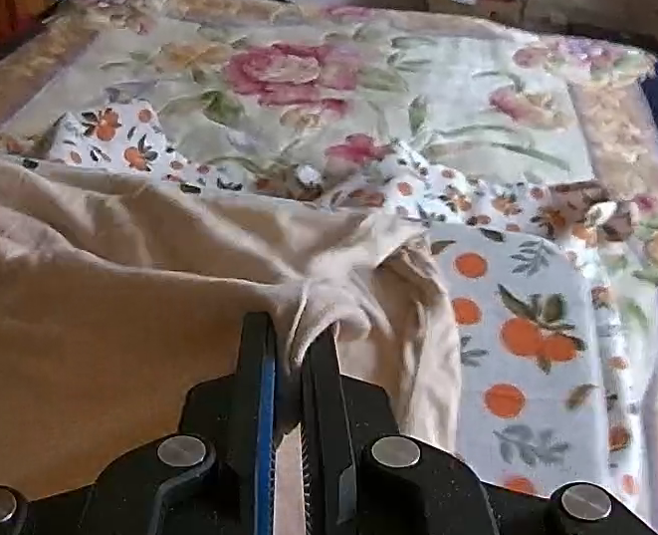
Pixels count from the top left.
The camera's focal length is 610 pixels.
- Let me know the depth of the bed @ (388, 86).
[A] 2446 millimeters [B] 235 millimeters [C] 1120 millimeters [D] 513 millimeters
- C
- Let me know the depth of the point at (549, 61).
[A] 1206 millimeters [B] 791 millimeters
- A
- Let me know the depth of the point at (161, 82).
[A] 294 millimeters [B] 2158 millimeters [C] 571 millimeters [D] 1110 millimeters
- D
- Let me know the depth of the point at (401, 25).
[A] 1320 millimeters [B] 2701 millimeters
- A
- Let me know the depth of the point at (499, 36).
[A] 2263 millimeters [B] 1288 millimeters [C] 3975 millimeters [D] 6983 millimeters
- B
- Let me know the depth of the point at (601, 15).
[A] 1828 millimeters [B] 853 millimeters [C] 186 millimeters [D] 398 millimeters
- A
